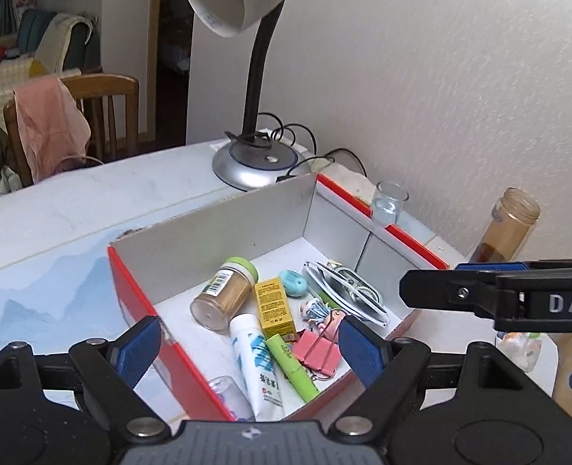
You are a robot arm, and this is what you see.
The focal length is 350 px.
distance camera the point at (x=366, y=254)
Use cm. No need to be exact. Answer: Its depth is about 44cm.
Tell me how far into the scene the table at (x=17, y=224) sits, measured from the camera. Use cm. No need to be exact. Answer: Maybe 42cm.
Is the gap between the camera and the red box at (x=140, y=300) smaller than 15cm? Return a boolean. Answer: false
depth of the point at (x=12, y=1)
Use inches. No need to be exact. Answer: About 103in.
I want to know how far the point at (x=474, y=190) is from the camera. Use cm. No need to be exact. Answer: That's 59cm.
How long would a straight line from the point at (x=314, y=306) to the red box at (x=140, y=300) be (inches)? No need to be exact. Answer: Approximately 8in.
